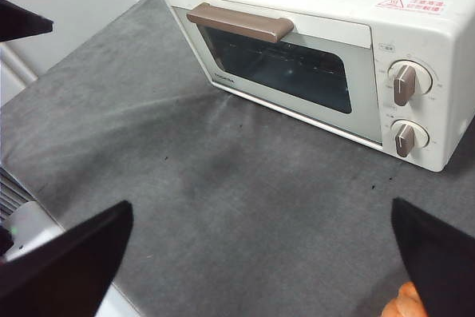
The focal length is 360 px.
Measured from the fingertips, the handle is 25 cm away.
